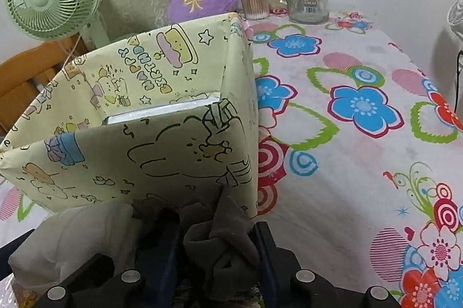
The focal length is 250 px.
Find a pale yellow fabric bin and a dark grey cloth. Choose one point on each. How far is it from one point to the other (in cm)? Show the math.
Pale yellow fabric bin: at (177, 88), depth ≈ 24.9 cm
Dark grey cloth: at (217, 243), depth ≈ 10.0 cm
Gap in the image plane ≈ 12.0 cm
Depth gap = 24.9 − 10.0 = 14.9 cm
Total distance = √(gap in the image plane² + depth gap²) = √(12.0² + 14.9²) = 19.1 cm
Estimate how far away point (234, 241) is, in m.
0.10
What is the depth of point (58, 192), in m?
0.15
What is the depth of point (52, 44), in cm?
54.8
